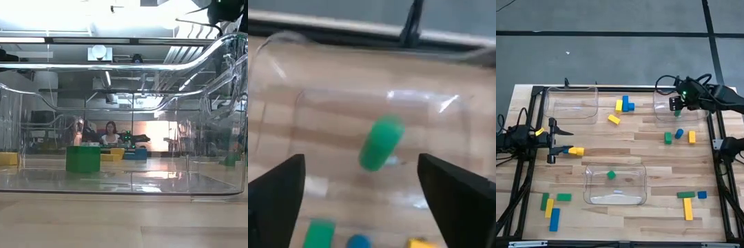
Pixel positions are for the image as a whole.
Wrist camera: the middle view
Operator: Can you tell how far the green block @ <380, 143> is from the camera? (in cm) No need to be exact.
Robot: About 27 cm.
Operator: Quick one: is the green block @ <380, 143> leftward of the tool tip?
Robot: no
